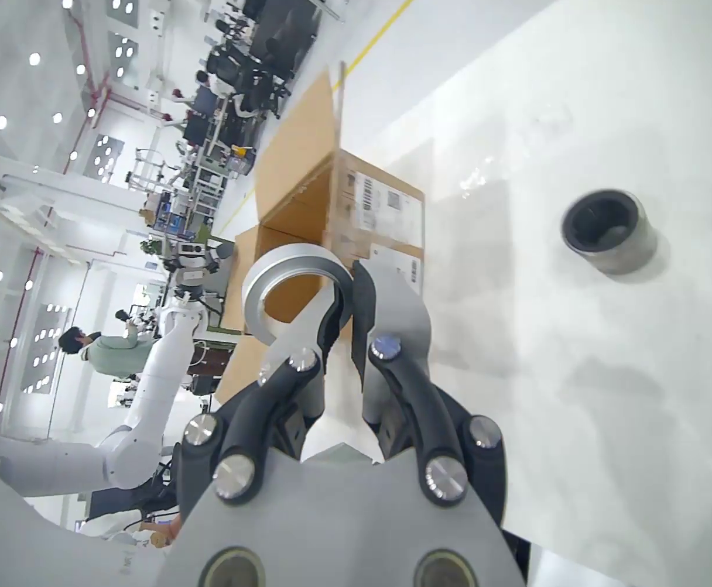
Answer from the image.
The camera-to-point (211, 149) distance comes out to four hundred twenty-six centimetres.
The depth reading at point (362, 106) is one hundred ninety centimetres.
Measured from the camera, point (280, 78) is three hundred forty-five centimetres away.
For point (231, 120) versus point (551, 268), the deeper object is point (231, 120).
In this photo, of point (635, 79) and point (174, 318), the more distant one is point (174, 318).
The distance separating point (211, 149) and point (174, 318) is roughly four hundred seventy-three centimetres.
